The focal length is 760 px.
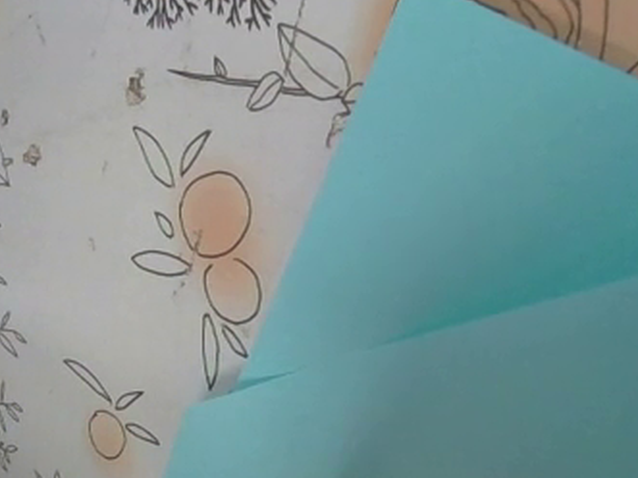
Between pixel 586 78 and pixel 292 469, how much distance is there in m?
0.06

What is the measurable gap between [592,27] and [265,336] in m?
0.05

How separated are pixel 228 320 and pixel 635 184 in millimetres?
54

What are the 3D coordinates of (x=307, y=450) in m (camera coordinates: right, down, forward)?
(-0.001, 0.026, 0.092)

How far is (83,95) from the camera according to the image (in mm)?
112

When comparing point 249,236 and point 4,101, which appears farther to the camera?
point 4,101

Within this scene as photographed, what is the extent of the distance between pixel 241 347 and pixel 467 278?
0.111ft

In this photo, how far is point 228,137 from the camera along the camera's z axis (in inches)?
3.82

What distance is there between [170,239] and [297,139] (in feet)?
0.08

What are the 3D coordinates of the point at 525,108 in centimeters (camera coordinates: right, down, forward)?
(2.0, -1.3, 7.4)

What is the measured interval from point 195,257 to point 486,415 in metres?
0.04

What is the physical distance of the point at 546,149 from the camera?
0.239 ft

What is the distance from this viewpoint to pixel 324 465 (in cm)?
9.1

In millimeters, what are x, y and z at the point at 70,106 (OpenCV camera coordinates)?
(-37, -20, 114)

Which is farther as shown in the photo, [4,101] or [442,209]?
[4,101]

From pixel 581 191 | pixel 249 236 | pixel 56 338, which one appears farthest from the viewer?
pixel 56 338

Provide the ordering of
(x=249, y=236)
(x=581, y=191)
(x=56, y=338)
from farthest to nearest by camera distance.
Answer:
(x=56, y=338), (x=249, y=236), (x=581, y=191)

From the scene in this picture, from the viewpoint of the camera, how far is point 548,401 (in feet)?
0.24

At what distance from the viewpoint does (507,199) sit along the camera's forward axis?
0.08m

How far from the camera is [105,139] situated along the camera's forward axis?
0.11 meters

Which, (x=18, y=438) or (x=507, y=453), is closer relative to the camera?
(x=507, y=453)

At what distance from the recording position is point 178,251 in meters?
0.10

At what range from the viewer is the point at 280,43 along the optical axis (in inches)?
3.58
